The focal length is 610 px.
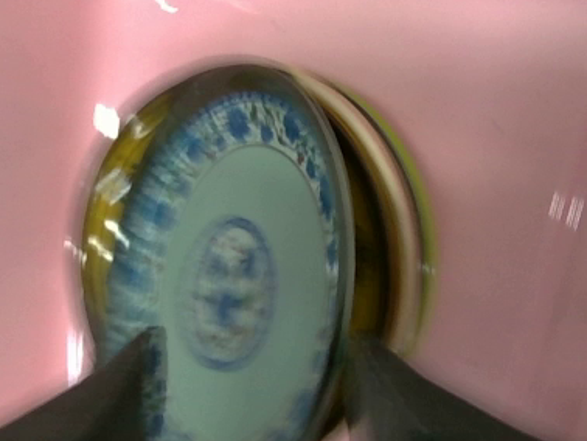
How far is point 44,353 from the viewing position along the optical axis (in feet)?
1.037

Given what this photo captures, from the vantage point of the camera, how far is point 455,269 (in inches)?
9.34

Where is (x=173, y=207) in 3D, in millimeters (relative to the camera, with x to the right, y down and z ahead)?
(-41, -4, 208)

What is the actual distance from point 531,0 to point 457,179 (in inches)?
2.64

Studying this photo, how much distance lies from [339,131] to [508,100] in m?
0.076

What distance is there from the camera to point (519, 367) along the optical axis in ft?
0.750

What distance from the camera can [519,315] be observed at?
0.748 ft

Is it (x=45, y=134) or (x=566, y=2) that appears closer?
(x=566, y=2)

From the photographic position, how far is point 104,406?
0.092 meters

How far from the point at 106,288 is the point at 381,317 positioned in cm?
10.5

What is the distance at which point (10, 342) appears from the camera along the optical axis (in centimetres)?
30.1

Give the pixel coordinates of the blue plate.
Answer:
(232,292)

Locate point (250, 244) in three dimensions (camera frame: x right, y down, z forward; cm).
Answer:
(-1.3, 0.8, 19.1)

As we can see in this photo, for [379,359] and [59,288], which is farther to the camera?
[59,288]

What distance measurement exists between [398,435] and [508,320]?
154 millimetres

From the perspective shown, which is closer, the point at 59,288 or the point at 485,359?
the point at 485,359

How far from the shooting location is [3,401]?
305 mm

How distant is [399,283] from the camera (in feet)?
0.643
